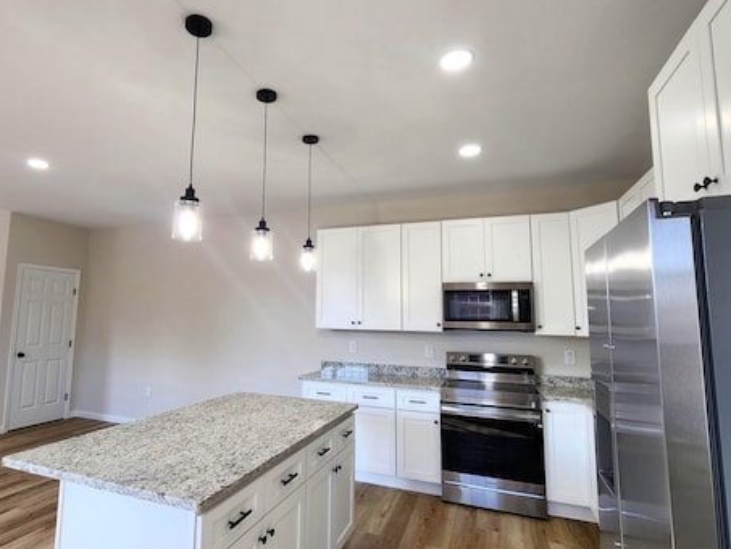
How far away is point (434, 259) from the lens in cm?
410

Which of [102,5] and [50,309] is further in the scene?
[50,309]

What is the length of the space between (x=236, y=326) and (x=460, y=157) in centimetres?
309

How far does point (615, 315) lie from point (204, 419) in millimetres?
1928

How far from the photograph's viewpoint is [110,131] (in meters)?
2.74

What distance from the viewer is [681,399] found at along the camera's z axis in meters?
1.22

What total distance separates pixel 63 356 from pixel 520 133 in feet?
19.6

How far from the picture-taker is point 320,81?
7.43ft

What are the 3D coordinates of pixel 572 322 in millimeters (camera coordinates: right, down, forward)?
(1593, 372, 3763)

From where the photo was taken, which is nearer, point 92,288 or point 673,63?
point 673,63

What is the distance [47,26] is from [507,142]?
2726mm

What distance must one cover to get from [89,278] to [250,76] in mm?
4993

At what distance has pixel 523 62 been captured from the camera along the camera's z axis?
7.20 feet

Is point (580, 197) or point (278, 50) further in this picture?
point (580, 197)

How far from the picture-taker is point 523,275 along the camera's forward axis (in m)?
3.89

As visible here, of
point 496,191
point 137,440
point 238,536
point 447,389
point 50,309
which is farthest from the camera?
point 50,309

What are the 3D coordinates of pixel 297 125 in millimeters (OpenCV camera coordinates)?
(-440, -944, 2758)

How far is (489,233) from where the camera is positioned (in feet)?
13.1

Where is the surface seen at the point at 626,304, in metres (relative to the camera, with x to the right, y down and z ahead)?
(0.85, 0.10, 1.61)

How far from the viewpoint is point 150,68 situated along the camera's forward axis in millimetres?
2059

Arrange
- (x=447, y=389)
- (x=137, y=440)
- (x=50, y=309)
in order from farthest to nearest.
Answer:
(x=50, y=309)
(x=447, y=389)
(x=137, y=440)

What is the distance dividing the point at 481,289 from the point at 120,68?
310cm

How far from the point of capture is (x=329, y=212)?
4790 millimetres
